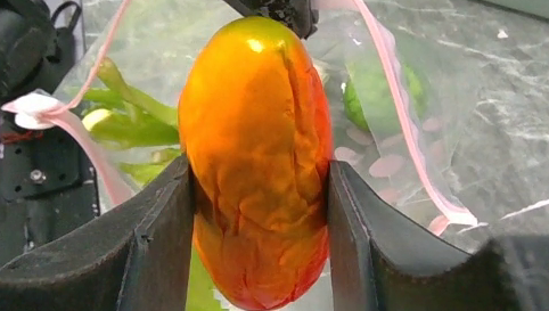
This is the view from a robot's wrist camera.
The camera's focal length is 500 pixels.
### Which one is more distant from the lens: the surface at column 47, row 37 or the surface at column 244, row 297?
the surface at column 47, row 37

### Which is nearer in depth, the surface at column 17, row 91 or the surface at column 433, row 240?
the surface at column 433, row 240

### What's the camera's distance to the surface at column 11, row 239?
43.9cm

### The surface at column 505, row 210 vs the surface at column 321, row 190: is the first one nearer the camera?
no

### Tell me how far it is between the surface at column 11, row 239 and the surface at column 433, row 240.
43.8cm

